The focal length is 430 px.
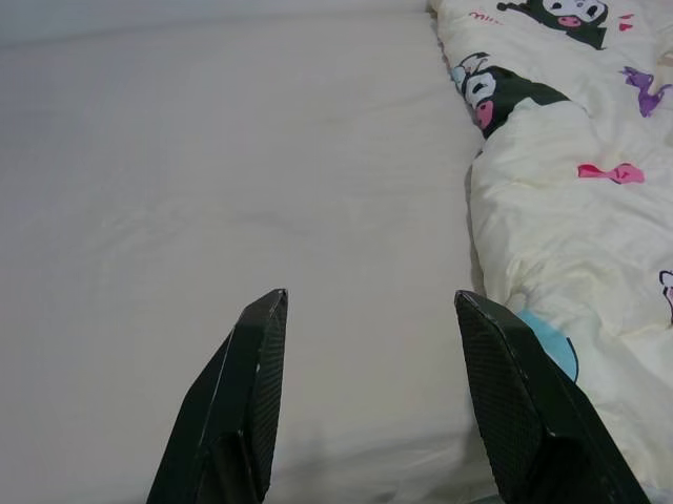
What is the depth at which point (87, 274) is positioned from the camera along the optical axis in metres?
0.45

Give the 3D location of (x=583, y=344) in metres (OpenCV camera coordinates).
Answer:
(0.165, 0.068, 0.292)

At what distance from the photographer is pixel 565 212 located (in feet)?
1.39

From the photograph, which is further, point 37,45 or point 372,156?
point 37,45

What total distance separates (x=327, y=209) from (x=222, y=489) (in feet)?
1.45

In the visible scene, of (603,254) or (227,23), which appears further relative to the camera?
(227,23)

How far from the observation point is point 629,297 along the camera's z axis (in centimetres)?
35.1

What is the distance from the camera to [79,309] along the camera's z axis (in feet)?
1.38

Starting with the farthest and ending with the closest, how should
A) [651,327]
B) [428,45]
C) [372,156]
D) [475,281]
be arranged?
[428,45] > [372,156] > [475,281] > [651,327]

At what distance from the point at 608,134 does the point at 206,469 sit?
614 mm

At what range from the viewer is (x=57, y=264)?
0.46m

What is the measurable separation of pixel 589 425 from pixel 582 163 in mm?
499

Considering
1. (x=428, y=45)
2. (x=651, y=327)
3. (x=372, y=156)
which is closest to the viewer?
(x=651, y=327)

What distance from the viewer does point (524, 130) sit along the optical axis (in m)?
0.52

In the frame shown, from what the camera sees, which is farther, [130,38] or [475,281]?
[130,38]

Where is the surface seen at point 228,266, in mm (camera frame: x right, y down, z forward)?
(-121, 21, 450)

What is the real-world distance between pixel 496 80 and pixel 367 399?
490 mm

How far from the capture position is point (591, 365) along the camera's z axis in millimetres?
281

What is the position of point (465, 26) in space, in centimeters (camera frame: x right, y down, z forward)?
(21.6, -39.0, 75.1)

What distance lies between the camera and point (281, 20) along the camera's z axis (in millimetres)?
871

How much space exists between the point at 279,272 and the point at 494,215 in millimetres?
229

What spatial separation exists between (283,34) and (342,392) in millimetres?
728

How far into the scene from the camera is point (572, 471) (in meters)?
0.07
